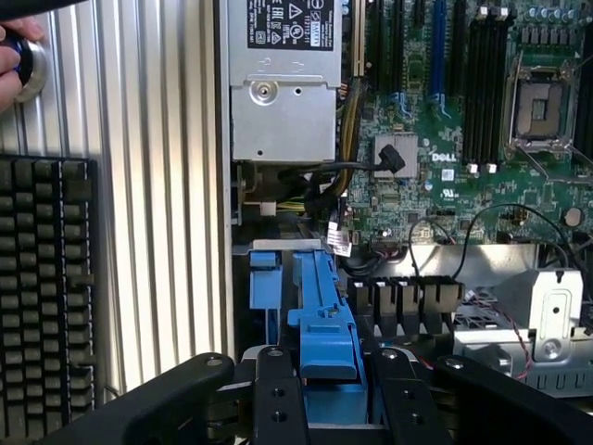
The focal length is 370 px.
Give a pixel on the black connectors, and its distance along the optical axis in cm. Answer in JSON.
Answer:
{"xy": [403, 300], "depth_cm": 32.0}

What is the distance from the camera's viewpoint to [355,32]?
34.3 centimetres

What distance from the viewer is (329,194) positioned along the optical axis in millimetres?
308

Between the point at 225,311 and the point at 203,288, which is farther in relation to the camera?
the point at 203,288

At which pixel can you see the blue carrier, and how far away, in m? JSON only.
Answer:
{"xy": [324, 320], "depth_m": 0.130}

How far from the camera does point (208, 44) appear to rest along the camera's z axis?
1.220 feet

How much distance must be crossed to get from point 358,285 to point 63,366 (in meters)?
0.311

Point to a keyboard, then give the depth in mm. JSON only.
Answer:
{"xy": [46, 288], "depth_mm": 352}

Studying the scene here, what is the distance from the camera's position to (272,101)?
217mm

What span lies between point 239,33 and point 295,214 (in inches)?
6.48

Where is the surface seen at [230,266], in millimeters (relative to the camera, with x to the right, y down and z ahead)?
(-41, 25, 225)

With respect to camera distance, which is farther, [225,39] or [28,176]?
[28,176]

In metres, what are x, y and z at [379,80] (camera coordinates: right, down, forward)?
(0.083, -0.145, 0.361)

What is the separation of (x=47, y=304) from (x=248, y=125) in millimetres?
289

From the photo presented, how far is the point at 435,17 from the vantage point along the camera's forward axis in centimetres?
35.8

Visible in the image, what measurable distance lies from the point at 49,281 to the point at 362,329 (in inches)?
13.69

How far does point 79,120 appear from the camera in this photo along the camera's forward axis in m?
0.369

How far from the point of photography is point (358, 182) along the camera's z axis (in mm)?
380

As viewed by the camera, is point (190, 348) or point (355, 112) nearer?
point (355, 112)

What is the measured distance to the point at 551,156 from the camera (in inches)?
15.43
